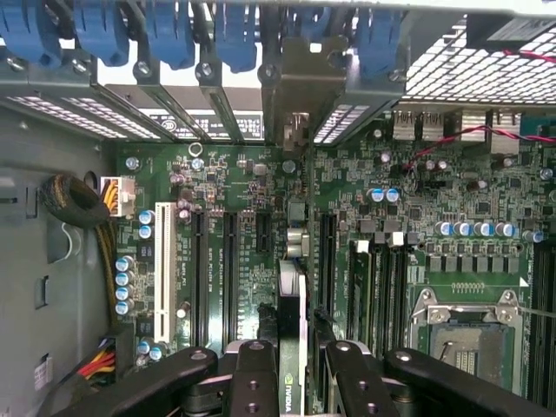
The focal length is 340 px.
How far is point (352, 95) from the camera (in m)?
0.115
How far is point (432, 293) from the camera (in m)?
0.224
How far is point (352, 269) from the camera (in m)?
0.223
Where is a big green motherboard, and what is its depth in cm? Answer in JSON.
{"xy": [415, 254], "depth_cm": 22.4}
